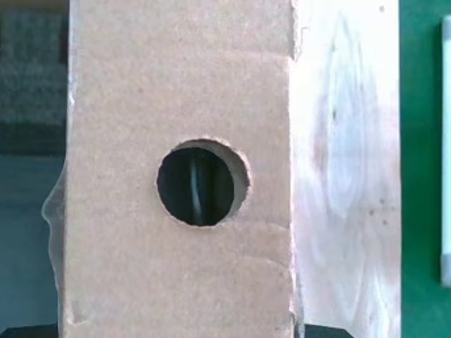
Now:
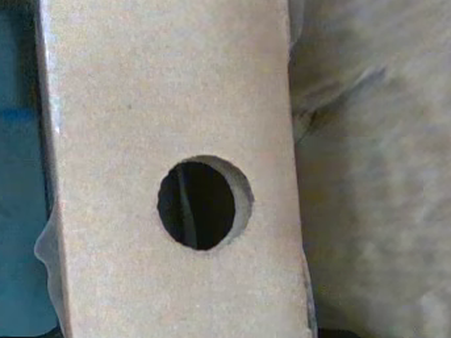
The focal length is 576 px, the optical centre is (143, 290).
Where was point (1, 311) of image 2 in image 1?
[46, 316]
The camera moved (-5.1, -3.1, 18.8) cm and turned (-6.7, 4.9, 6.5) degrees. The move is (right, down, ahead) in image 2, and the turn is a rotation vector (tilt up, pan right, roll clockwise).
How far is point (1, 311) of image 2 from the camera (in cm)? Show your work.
Same point in image 1: (46, 316)
Lens distortion: small
Without the rotation = (46, 316) rotated by (6.7, -4.9, -6.5) degrees = (-6, 262)
Parallax in y = 262 − 311 = -49 px
Pixels from centre = 262 − 290 = -28 px
Depth = (focal length × move down − pixels from centre × move ahead) ÷ parallax = (576 × (-3.1) − (-28) × 18.8) ÷ (-49) = (-1785.6 − (-526.4)) ÷ (-49) = -1259.2 ÷ (-49) = 25.7 cm
